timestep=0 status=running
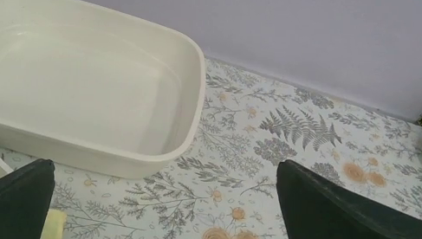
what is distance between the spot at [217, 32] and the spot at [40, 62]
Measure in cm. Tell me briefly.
32.4 centimeters

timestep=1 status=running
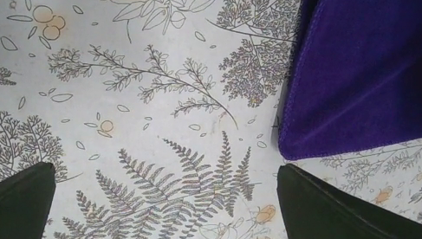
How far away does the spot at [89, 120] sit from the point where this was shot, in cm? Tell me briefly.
It's about 21.0 centimeters away.

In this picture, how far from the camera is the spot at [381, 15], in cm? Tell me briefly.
Estimated at 27.4 centimeters.

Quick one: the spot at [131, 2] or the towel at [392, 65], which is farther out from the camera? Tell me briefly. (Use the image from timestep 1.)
Farther: the towel at [392, 65]

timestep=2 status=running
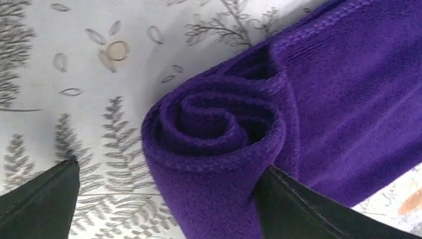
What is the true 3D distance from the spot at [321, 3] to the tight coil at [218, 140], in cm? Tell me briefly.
Somewhere around 7.4 centimeters.

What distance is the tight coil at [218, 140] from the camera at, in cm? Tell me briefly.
About 13.3 centimeters.

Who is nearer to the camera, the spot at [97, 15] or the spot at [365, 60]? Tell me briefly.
The nearer one is the spot at [97, 15].

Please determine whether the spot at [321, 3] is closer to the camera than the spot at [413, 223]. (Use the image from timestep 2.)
Yes.

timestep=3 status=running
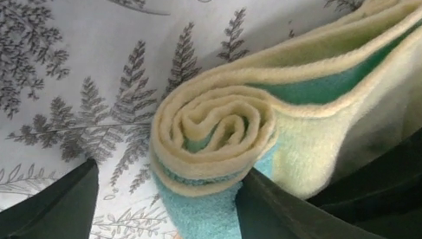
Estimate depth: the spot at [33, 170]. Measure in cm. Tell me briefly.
It's roughly 13.1 centimeters from the lens.

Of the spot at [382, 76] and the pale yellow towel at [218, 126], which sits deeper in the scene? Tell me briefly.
Farther: the spot at [382, 76]

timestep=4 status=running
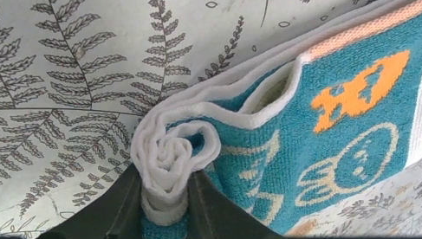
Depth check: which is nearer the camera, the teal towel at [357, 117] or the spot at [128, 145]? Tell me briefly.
The spot at [128, 145], by the look of it.

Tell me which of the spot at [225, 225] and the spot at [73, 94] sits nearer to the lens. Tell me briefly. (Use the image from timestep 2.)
Looks like the spot at [73, 94].

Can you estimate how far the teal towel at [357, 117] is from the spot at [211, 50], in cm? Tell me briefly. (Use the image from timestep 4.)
About 9.6 centimeters, straight-line.

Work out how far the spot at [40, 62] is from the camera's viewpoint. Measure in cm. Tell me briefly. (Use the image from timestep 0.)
Somewhere near 56.7 centimeters.

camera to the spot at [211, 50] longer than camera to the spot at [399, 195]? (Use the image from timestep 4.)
No.

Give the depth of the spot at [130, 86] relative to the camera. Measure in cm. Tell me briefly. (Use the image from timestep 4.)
Around 12.7 centimeters.

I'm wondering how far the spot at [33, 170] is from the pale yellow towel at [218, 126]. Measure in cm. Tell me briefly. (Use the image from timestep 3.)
The distance is about 7.0 centimeters.

